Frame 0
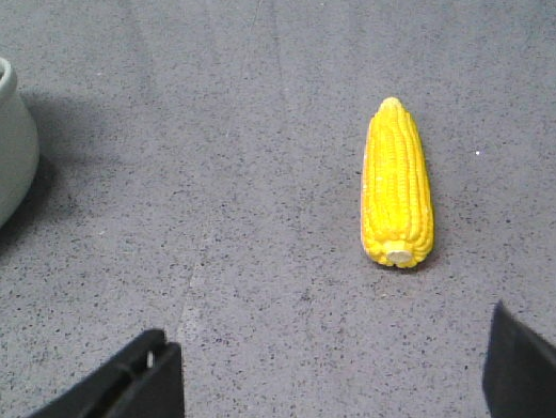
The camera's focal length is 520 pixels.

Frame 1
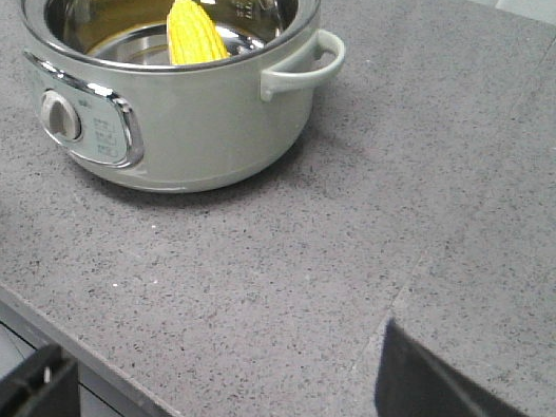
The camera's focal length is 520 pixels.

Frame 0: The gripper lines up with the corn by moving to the right.
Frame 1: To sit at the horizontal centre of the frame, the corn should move right.
